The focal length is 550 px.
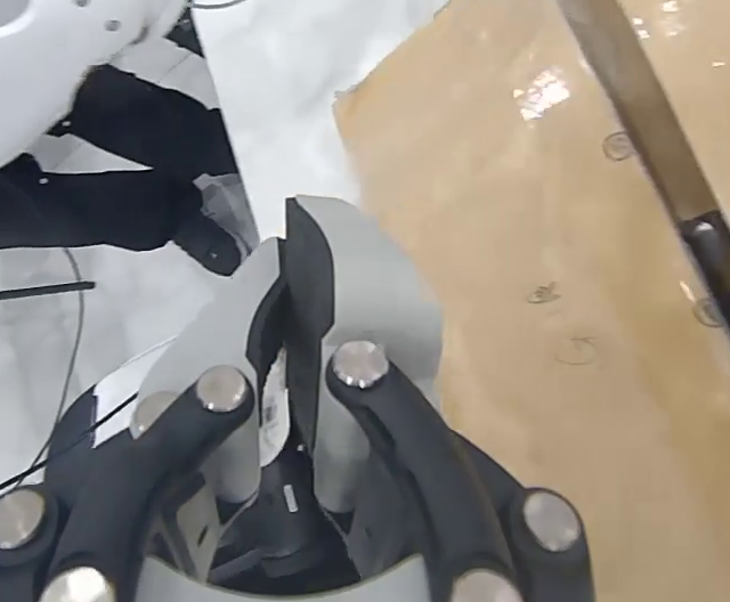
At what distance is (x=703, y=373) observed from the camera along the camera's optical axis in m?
0.222

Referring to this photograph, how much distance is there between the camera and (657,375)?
0.228 metres

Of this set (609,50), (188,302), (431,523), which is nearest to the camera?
(431,523)

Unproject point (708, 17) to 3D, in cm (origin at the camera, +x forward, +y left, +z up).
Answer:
(21.0, -13.7, 11.0)

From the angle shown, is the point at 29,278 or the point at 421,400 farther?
the point at 29,278

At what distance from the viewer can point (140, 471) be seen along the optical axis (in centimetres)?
7.1

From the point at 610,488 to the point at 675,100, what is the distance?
0.512ft

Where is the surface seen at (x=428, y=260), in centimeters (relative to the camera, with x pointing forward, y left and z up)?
(26.7, -2.9, 1.7)

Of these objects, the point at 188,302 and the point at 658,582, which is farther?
the point at 188,302

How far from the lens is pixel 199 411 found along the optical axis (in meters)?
0.079

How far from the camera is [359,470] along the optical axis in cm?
8.8

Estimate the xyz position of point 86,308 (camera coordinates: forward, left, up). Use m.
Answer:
(1.617, 0.847, -0.044)

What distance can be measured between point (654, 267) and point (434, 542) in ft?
0.633

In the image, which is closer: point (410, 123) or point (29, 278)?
point (410, 123)

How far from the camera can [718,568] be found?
0.738ft

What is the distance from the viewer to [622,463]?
23.7cm

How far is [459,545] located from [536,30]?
230mm

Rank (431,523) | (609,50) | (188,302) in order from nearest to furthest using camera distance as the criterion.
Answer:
1. (431,523)
2. (609,50)
3. (188,302)

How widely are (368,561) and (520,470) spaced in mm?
180

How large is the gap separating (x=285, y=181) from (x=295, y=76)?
0.319 ft

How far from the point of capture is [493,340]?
10.06 inches

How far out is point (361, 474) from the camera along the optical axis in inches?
3.46

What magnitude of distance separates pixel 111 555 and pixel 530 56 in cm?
24.2
